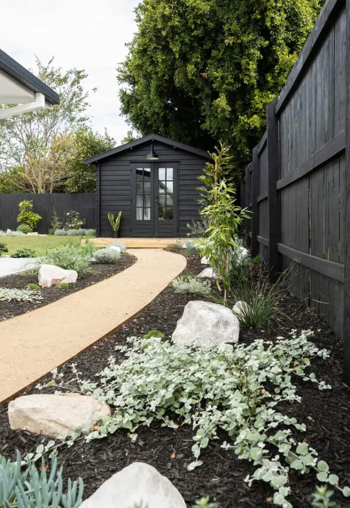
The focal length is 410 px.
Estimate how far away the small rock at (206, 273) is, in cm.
570.7
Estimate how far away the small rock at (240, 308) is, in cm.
327.5
